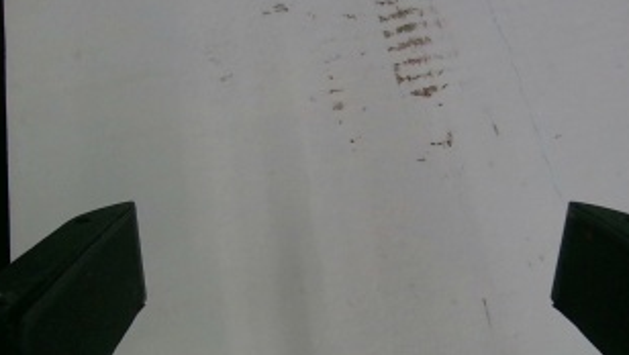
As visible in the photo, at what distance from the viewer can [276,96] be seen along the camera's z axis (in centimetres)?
26.2

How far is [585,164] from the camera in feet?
0.875

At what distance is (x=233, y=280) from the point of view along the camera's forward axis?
22.9 centimetres

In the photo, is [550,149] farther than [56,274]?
Yes

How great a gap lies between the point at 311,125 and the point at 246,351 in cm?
12.8

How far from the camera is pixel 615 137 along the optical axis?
27.4cm

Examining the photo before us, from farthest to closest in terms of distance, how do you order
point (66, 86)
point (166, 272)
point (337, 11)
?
1. point (337, 11)
2. point (66, 86)
3. point (166, 272)

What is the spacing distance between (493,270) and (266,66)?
17.4 cm

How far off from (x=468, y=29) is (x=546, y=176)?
0.343ft

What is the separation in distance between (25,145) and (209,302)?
0.134 meters

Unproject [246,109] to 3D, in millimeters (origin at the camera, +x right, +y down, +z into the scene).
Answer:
(-40, -39, 258)

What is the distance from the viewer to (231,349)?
0.719ft

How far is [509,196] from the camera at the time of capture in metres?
0.256

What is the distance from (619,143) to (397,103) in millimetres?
139

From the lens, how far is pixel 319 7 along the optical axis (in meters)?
0.283

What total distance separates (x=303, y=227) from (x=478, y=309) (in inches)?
4.08

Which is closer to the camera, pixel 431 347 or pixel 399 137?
pixel 431 347

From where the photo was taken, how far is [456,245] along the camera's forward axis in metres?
0.245

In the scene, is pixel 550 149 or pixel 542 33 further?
pixel 542 33

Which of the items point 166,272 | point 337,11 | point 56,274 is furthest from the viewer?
point 337,11

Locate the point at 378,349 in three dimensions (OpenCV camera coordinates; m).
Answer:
(0.033, 0.089, 0.225)

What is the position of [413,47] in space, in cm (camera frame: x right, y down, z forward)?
(6.2, -8.1, 28.0)

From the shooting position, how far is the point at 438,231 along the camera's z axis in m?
0.247
